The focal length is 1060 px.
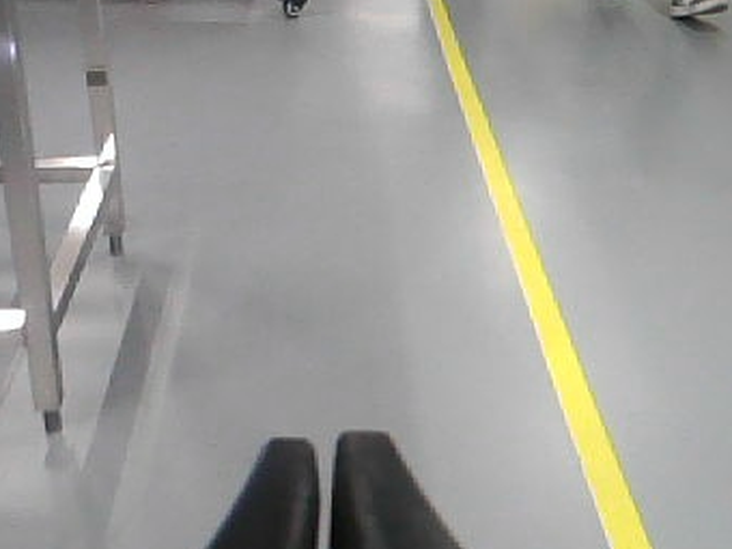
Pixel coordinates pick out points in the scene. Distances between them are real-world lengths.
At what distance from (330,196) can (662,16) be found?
184.0 centimetres

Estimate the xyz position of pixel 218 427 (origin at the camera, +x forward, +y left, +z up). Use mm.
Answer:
(1620, 223, -232)

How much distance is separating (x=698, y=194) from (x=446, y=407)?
40.15 inches

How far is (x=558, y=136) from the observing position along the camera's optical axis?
2.682m

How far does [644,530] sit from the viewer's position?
145.8cm

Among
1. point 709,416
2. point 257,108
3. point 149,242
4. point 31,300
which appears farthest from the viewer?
point 257,108

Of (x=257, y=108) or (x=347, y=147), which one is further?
(x=257, y=108)

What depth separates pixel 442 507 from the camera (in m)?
1.485

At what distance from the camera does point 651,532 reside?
4.772 ft

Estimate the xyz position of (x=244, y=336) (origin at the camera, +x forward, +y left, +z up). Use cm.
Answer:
(184.2, 21.0, -10.8)

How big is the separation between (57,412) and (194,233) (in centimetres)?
65.8

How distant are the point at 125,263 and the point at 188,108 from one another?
84.0 cm

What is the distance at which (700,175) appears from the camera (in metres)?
2.499

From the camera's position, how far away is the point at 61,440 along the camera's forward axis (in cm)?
158.2

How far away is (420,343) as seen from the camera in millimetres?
1838

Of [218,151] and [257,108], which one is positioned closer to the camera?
[218,151]

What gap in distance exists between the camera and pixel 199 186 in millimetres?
2375

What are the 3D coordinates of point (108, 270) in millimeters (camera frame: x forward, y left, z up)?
(2026, 491, 8)

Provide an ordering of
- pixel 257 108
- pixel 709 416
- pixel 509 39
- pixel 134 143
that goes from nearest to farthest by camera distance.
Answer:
pixel 709 416 < pixel 134 143 < pixel 257 108 < pixel 509 39

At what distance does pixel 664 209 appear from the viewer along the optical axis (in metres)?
2.327

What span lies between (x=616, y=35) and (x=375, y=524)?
139.48 inches

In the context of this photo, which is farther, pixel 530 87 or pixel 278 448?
pixel 530 87

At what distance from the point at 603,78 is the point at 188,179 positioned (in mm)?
1328
